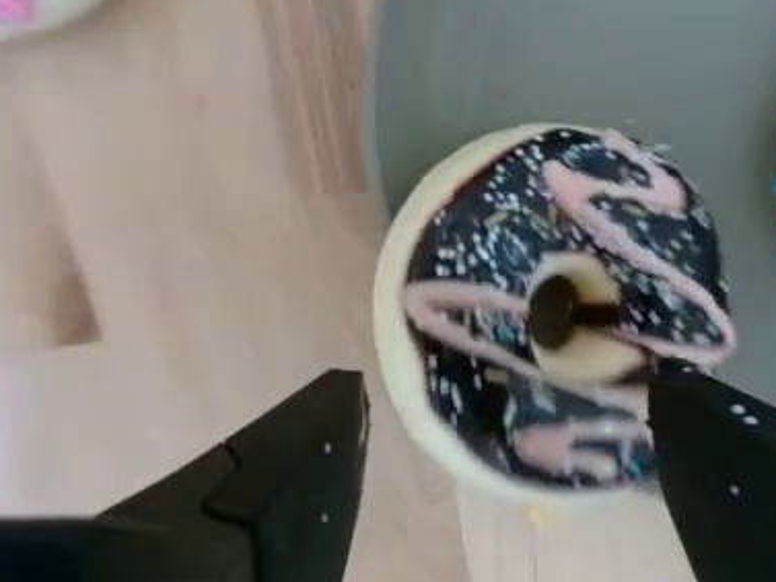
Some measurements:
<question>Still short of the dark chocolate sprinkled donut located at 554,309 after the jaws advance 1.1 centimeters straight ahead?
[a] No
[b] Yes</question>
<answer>[b] Yes</answer>
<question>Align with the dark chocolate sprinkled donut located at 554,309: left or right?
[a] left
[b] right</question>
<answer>[b] right</answer>
